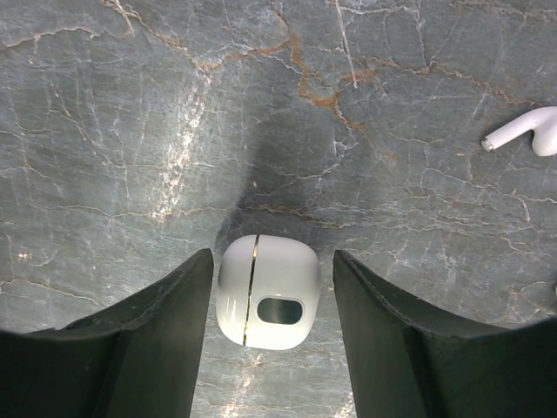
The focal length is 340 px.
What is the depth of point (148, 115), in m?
0.141
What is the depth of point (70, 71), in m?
0.137
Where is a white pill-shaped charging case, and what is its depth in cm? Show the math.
Location: (270, 278)
Endpoints: (260, 348), (275, 236)
Span in the image = √((275 − 260)² + (348 − 236)²) = 113 px
Real span ≈ 4.8 cm
Depth = focal length × real span / span in the image = 340 × 4.8 / 113 = 14.4 cm
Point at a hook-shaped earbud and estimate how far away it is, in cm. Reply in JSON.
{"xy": [540, 121], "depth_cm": 12.7}
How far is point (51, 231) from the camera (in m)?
0.162
